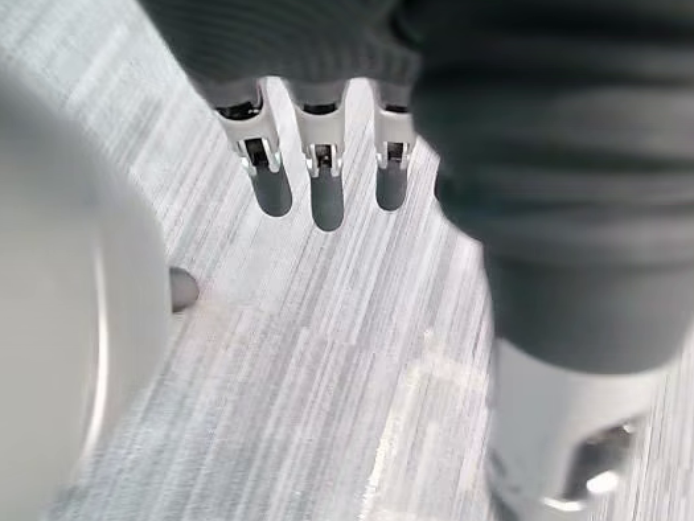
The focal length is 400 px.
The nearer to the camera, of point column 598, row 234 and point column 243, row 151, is point column 598, row 234.
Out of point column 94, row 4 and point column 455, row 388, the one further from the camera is point column 455, row 388.
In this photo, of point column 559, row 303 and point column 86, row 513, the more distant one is point column 86, row 513.
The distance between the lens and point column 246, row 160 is 15.5 cm.
